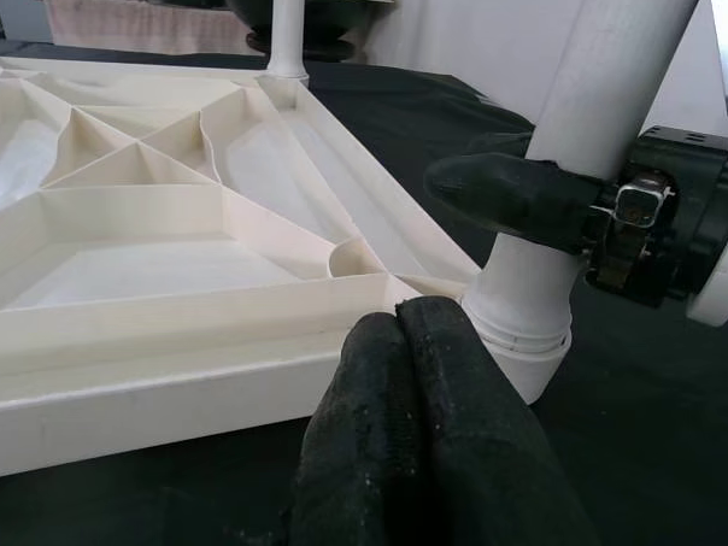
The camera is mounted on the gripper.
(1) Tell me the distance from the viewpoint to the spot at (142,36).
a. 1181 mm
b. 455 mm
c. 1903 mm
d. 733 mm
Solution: a
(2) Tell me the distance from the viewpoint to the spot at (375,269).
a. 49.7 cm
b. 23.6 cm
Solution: b
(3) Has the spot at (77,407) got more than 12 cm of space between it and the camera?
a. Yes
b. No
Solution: a
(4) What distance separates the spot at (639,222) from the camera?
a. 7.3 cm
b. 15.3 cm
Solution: b
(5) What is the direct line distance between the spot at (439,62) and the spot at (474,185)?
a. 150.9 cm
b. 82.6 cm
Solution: b
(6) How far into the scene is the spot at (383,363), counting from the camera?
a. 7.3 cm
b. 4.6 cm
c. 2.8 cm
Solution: a
